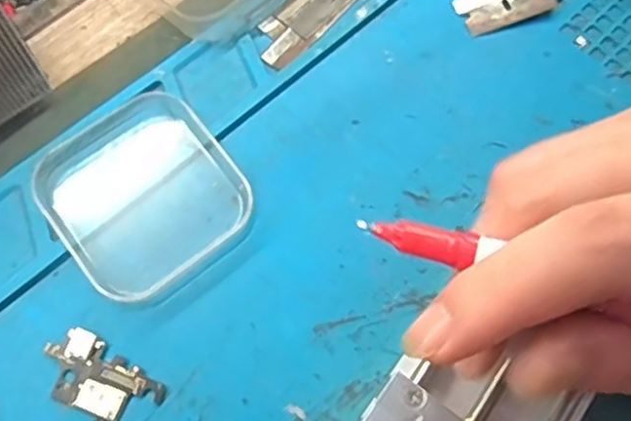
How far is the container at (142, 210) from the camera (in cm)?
23.7
